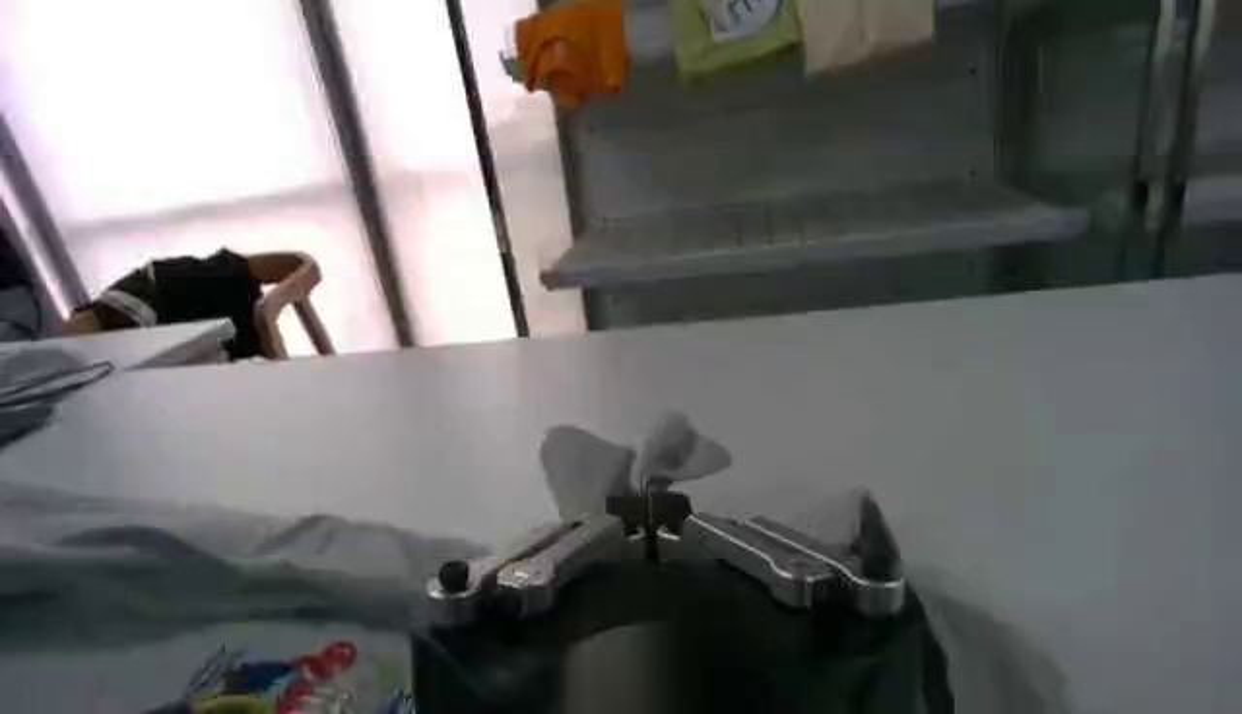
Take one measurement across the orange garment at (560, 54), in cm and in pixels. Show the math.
True size ≈ 18.5 cm
Edges: (518, 58), (628, 48)
Size in pixels = √((628 - 518)² + (58 - 48)²) = 110 px
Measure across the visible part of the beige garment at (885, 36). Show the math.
True size ≈ 18.6 cm
Edges: (804, 36), (932, 36)
Size in pixels = 932 - 804 = 128 px
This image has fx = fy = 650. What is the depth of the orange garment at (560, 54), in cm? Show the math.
Depth = focal length × true size / size in pixels = 650 × 18.5 / 110 = 109.3 cm
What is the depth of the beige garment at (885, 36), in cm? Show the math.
Depth = focal length × true size / size in pixels = 650 × 18.6 / 128 = 94.5 cm
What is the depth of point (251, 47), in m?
1.778
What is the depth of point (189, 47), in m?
1.814
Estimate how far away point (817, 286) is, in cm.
143.9
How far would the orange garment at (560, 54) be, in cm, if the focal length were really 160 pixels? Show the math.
Depth = focal length × true size / size in pixels = 160 × 18.5 / 110 = 26.9 cm
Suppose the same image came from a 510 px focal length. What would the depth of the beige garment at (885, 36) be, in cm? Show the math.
Depth = focal length × true size / size in pixels = 510 × 18.6 / 128 = 74.1 cm
